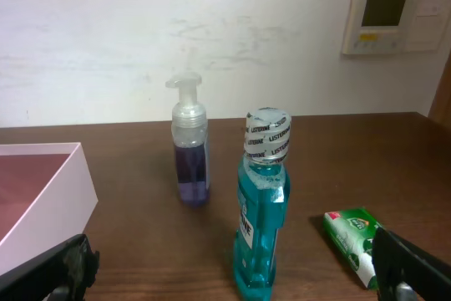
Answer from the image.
1. Which side of the blue mouthwash bottle @ x=262, y=175, right or left from the camera's view, can a gripper come in from sideways with no risk of bumping the green packet @ x=352, y=225?
Left.
2. If the blue mouthwash bottle @ x=262, y=175 were nudged slightly to the right in the image, would the gap between it and the green packet @ x=352, y=225 in the photo shrink?
Yes.
